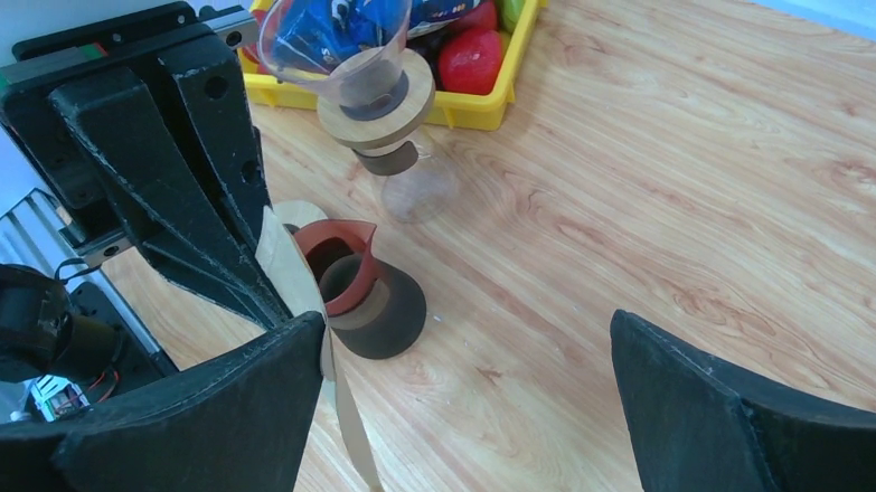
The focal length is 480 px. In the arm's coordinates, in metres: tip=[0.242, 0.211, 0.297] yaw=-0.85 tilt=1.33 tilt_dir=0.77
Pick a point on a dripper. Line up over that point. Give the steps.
Dripper: pixel (374, 69)
Where the gripper would land: (528, 431)
Gap right in the picture ≈ -0.085 m
Gap up in the picture ≈ 0.233 m
Picture right, in the arm's axes = (cos(yaw), sin(yaw)) = (cos(-0.85), sin(-0.85)) = (0.660, -0.751)
Picture up, in the arm's axes = (-sin(yaw), cos(yaw)) = (0.751, 0.660)
Move = gap right × picture right + gap up × picture up = -0.085 × (0.660, -0.751) + 0.233 × (0.751, 0.660) = (0.119, 0.218) m
Goal = tip + move = (0.242, 0.211) + (0.119, 0.218) = (0.361, 0.429) m
Length of the move = √(0.119² + 0.218²) = 0.248 m
Lined up already (within 0.02 m)? 0.248 ≥ 0.02, so no
